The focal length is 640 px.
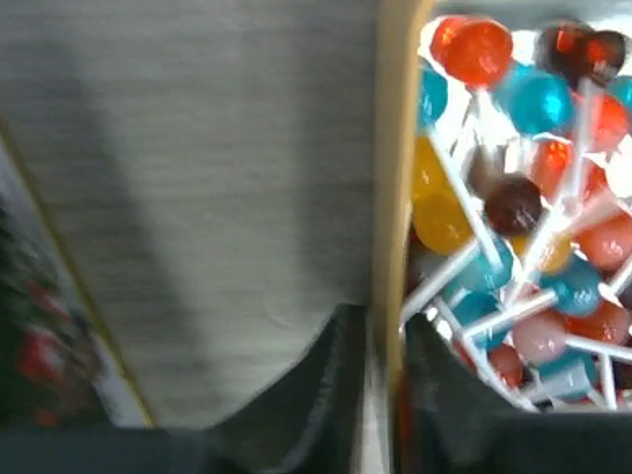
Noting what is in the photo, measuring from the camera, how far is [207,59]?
13.8 cm

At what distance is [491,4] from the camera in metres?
0.126

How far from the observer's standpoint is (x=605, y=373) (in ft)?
0.456

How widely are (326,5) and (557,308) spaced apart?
0.269 feet

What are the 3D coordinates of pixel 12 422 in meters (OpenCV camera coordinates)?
(-0.052, 0.032, 0.116)

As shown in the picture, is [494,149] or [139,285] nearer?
[494,149]

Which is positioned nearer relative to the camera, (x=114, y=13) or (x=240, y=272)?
(x=114, y=13)

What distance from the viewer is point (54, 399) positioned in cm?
13.1

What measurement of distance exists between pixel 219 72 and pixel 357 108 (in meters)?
0.030

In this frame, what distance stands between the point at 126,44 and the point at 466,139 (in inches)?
2.86

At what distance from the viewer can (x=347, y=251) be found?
6.05 inches

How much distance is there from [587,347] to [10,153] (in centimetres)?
13.1

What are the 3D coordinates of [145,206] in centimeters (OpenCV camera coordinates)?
(-3.8, -0.7, 14.9)

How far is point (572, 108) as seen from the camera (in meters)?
0.124

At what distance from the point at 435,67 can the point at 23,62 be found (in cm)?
8.4

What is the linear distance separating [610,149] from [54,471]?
0.123m

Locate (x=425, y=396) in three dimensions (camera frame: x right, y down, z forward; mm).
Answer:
(16, 23, 92)

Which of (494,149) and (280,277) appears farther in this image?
(280,277)

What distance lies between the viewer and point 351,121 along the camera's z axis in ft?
0.467

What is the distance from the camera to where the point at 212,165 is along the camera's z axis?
0.146 metres

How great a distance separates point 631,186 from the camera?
132 mm
